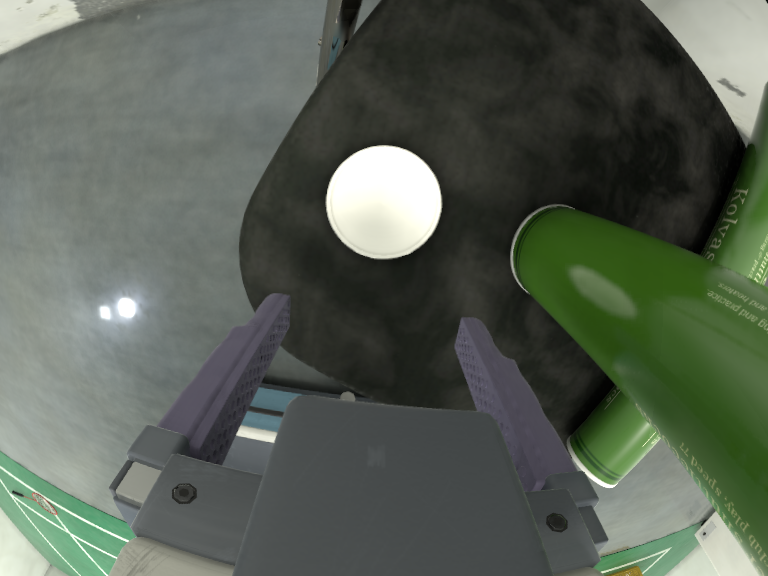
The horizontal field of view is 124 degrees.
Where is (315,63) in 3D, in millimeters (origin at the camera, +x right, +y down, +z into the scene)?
(-131, -428, 577)

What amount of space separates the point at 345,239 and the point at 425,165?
0.07 meters

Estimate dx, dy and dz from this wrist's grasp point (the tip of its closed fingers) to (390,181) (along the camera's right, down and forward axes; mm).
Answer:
(8, -80, 40)

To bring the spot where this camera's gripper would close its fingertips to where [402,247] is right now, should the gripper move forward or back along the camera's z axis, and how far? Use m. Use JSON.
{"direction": "forward", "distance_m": 0.054}

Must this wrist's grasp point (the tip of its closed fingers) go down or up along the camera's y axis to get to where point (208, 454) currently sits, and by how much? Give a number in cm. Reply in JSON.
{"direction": "down", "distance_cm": 2.5}

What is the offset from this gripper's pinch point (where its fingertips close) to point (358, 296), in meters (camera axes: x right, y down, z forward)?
(-0.013, -0.010, 0.080)

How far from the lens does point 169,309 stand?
0.75 meters

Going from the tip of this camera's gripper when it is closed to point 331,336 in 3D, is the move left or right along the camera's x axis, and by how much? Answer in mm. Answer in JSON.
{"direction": "left", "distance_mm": 34}

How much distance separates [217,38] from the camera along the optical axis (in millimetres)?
545

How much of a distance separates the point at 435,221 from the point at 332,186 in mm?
66

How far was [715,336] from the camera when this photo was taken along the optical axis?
0.07 metres

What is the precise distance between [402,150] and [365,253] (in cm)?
6.8

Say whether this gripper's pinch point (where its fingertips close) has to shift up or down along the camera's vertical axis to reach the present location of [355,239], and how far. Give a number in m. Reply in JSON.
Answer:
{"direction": "up", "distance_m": 0.046}

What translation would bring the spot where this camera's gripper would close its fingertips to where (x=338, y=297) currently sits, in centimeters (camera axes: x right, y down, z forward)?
(-2.7, -1.0, 8.0)

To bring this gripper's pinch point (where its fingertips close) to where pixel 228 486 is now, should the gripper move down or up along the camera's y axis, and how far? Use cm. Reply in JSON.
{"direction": "down", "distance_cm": 1.9}

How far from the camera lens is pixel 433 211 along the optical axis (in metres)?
0.21

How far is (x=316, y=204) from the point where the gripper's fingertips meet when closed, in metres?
0.10

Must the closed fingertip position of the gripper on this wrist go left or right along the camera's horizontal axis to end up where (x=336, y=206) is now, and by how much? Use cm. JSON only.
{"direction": "left", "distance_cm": 2.5}

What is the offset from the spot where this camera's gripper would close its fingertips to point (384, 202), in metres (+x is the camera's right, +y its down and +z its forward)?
(0.005, -0.068, 0.044)

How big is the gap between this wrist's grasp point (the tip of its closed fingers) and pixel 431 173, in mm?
98
